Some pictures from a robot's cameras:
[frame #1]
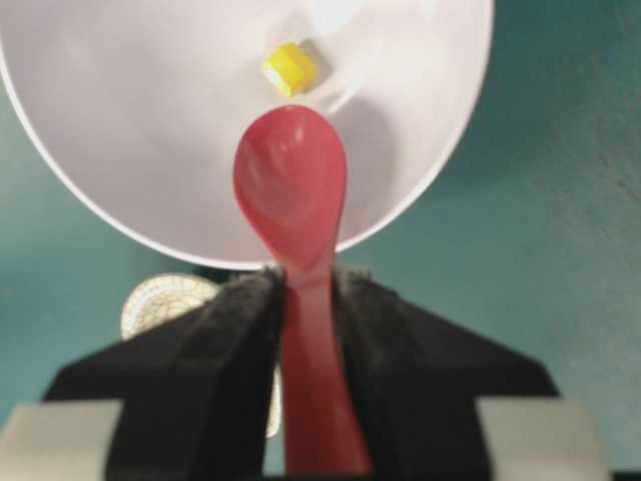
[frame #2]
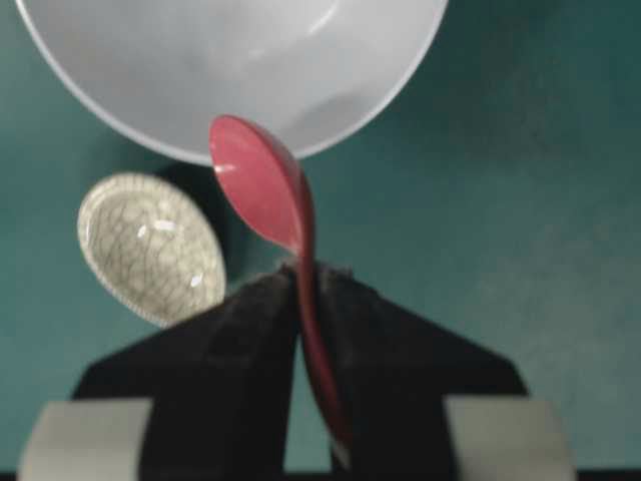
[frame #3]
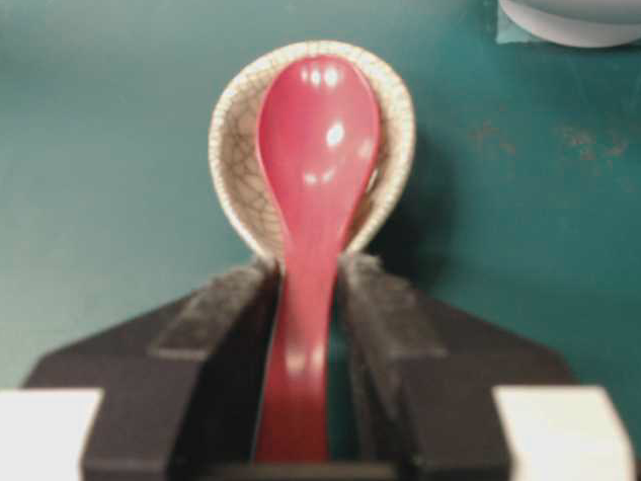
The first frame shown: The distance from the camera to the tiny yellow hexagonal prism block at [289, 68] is 21.3 cm.
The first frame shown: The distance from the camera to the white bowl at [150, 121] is 21.7 cm.
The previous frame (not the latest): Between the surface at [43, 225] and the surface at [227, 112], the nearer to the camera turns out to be the surface at [227, 112].
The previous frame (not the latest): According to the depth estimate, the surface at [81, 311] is 32.6 cm from the camera.
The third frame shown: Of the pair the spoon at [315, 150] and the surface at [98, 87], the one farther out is the surface at [98, 87].
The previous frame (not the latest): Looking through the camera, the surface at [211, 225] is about 30.2 cm away.
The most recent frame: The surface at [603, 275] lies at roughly 17.8 cm from the camera.
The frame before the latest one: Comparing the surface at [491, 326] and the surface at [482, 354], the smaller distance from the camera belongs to the surface at [482, 354].
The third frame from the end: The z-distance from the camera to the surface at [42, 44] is 19.5 cm.
